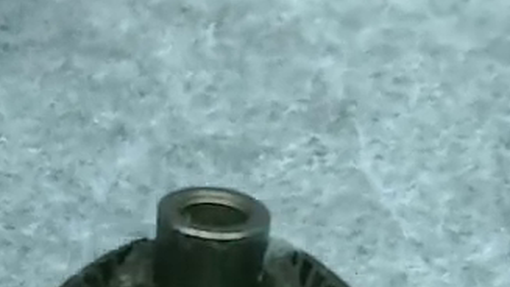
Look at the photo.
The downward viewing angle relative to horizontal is 88 degrees.
